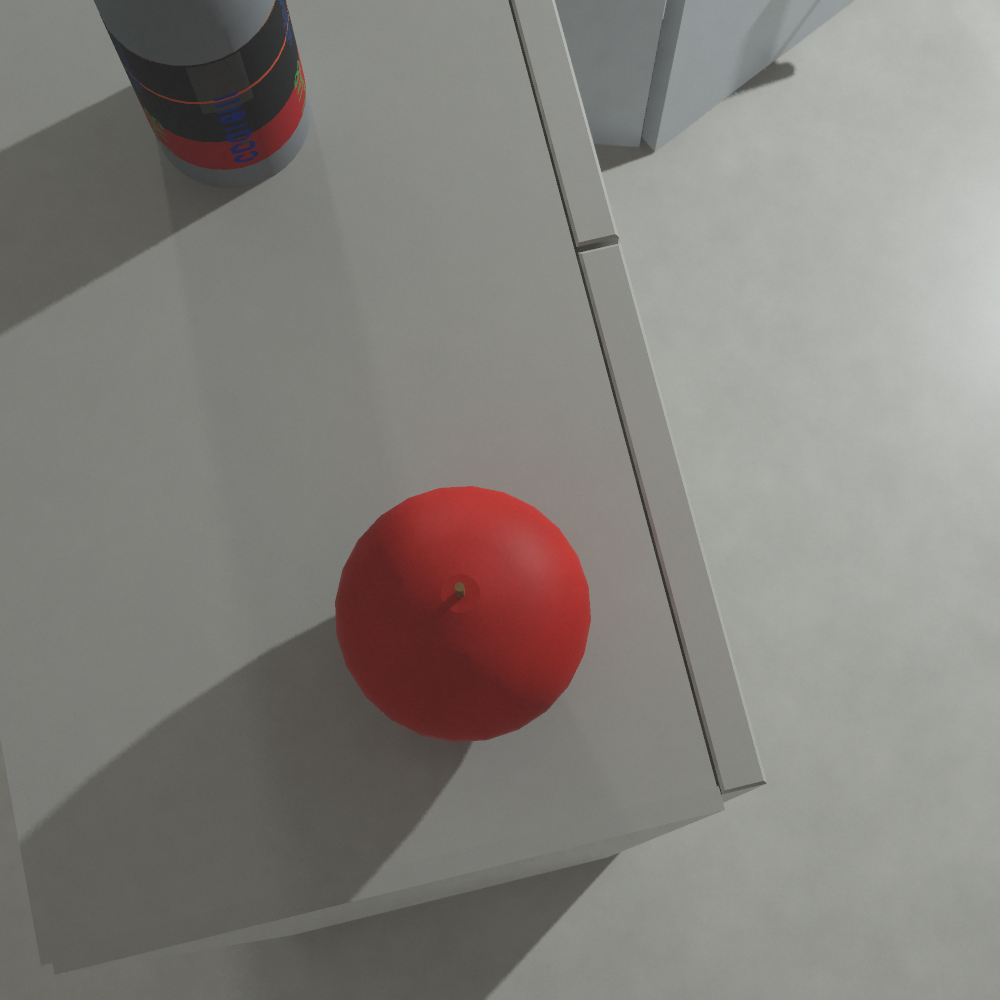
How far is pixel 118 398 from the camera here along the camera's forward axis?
55.6 cm

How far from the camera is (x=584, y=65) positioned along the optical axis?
1116mm

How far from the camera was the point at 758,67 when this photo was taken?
1.227m

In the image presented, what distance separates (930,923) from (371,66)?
2.429 feet

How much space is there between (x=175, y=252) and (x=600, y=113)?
26.09 inches

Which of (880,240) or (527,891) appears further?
(880,240)

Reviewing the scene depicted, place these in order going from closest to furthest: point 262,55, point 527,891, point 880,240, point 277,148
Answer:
point 262,55
point 277,148
point 527,891
point 880,240

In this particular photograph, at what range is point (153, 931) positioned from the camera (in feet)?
1.705

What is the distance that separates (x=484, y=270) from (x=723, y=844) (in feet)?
2.127

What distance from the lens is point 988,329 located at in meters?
1.200

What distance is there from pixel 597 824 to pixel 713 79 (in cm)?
76.2

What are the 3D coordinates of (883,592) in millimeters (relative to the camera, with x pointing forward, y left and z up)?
(1161, -250, -60)

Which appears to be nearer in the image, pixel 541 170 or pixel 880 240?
pixel 541 170

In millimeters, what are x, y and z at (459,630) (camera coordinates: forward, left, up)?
(473, 11, -35)

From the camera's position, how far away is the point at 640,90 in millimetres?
1144

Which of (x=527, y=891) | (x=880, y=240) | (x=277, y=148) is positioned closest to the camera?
(x=277, y=148)

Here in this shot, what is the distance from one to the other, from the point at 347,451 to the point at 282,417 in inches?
0.91

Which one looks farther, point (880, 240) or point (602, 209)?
point (880, 240)

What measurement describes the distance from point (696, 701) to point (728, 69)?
740 millimetres

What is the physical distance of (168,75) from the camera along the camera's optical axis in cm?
49.4

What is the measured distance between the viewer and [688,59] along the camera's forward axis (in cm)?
111.0

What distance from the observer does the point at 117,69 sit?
1.904 feet

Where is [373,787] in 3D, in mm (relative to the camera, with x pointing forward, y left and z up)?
(529, 38, -86)
